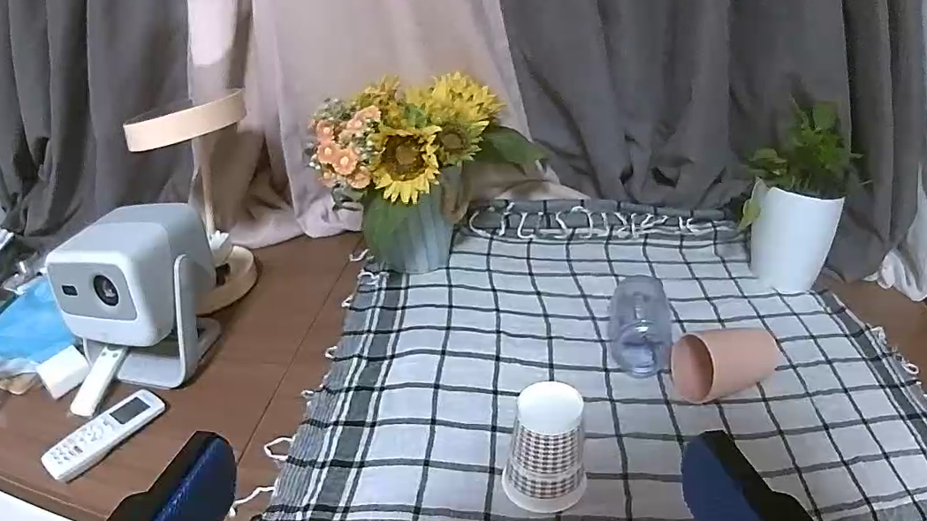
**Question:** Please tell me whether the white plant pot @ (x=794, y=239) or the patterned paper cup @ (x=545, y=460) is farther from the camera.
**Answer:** The white plant pot sits farther back.

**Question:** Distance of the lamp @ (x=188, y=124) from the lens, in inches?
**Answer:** I'd estimate 23.5 inches.

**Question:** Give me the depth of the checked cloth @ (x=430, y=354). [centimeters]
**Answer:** It's roughly 61.1 centimeters from the lens.

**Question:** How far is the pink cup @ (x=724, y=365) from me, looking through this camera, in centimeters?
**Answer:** The depth is 48.0 centimeters.

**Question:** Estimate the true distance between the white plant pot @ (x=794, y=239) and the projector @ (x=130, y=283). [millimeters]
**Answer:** Around 820 millimeters, point to point.

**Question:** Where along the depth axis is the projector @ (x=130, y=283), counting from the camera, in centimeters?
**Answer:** Around 48.3 centimeters.

